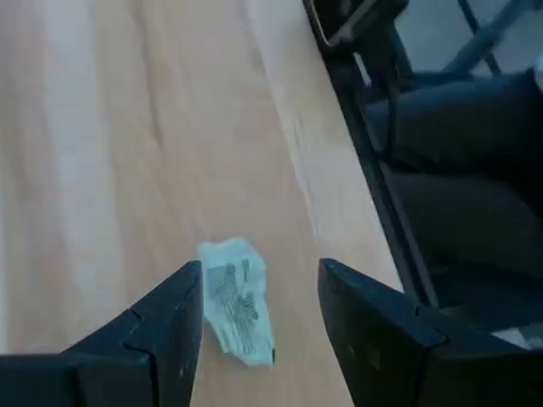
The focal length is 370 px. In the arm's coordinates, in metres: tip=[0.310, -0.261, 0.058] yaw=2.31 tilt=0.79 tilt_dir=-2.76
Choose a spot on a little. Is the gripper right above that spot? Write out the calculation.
Little: pixel (239, 304)
Where the gripper would land: (200, 298)
Error right in the picture ≈ 0.017 m
Error up in the picture ≈ -0.003 m
Picture right, in the arm's axes = (cos(yaw), sin(yaw)) = (cos(2.31), sin(2.31)) = (-0.674, 0.739)
Picture up, in the arm's axes = (-sin(yaw), cos(yaw)) = (-0.739, -0.674)
Move = error right * picture right + error up * picture up = 0.017 * (-0.674, 0.739) + (-0.003) * (-0.739, -0.674) = (-0.009, 0.015) m
Target = tip + move = (0.310, -0.261) + (-0.009, 0.015) = (0.301, -0.246) m
Length of the move = sqrt((-0.009)^2 + 0.015^2) = 0.017 m
Lined up (within 0.02 m)? 0.017 < 0.02, so yes
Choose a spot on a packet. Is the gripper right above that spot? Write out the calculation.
Packet: pixel (258, 271)
Where the gripper would land: (200, 298)
Error right in the picture ≈ 0.028 m
Error up in the picture ≈ 0.013 m
Picture right, in the arm's axes = (cos(yaw), sin(yaw)) = (cos(2.31), sin(2.31)) = (-0.674, 0.739)
Picture up, in the arm's axes = (-sin(yaw), cos(yaw)) = (-0.739, -0.674)
Move = error right * picture right + error up * picture up = 0.028 * (-0.674, 0.739) + 0.013 * (-0.739, -0.674) = (-0.028, 0.012) m
Target = tip + move = (0.310, -0.261) + (-0.028, 0.012) = (0.282, -0.249) m
Length of the move = sqrt((-0.028)^2 + 0.012^2) = 0.030 m
Lined up (within 0.02 m)? 0.030 >= 0.02, so no
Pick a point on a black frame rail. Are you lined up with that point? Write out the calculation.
Black frame rail: pixel (358, 126)
Where the gripper would land: (200, 298)
Error right in the picture ≈ 0.098 m
Error up in the picture ≈ 0.109 m
Picture right, in the arm's axes = (cos(yaw), sin(yaw)) = (cos(2.31), sin(2.31)) = (-0.674, 0.739)
Picture up, in the arm's axes = (-sin(yaw), cos(yaw)) = (-0.739, -0.674)
Move = error right * picture right + error up * picture up = 0.098 * (-0.674, 0.739) + 0.109 * (-0.739, -0.674) = (-0.147, -0.001) m
Target = tip + move = (0.310, -0.261) + (-0.147, -0.001) = (0.163, -0.262) m
Length of the move = sqrt((-0.147)^2 + (-0.001)^2) = 0.147 m
Lined up (within 0.02 m)? 0.147 >= 0.02, so no
